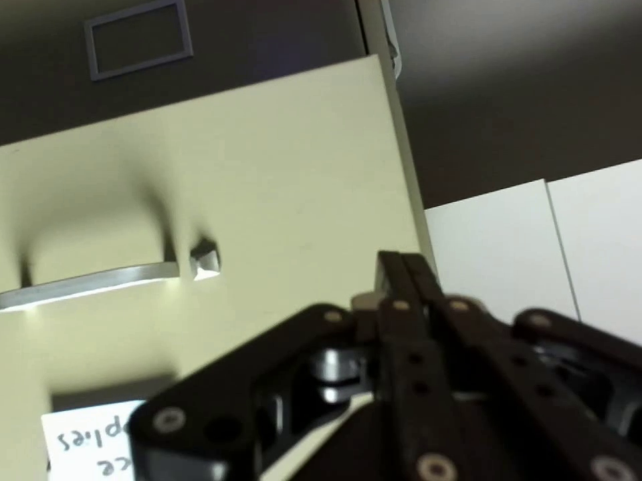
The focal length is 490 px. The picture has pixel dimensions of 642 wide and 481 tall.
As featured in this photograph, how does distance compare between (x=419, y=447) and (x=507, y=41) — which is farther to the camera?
(x=507, y=41)

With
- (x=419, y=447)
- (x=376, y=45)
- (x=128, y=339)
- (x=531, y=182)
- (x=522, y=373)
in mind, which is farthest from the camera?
(x=531, y=182)

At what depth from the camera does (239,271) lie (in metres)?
0.256

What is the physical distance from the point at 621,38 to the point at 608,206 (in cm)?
42.9

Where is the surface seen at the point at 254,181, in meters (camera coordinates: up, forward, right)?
(0.031, 0.260, -0.036)

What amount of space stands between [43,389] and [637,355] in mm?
274

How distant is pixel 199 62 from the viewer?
0.381 metres

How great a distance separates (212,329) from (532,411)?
0.640 ft

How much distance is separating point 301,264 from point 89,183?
128mm

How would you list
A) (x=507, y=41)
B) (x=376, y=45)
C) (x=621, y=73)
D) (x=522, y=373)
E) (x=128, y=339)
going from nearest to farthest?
(x=522, y=373) < (x=128, y=339) < (x=376, y=45) < (x=621, y=73) < (x=507, y=41)

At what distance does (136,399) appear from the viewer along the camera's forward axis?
25.7cm

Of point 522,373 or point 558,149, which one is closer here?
point 522,373

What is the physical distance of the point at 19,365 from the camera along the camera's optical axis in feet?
0.868

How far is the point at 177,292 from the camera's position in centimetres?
25.8

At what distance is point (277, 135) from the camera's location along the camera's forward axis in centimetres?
26.1

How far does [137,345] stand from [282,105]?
15.0cm

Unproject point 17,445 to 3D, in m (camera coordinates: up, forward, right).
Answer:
(-0.112, 0.262, -0.166)

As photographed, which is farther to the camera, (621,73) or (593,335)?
(621,73)

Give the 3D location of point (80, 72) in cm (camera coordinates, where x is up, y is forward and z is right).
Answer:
(13.7, 39.2, -19.5)

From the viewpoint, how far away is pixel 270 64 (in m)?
0.373

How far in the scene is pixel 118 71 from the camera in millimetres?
388

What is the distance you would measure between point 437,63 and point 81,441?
1.231 meters

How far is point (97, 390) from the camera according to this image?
0.259m
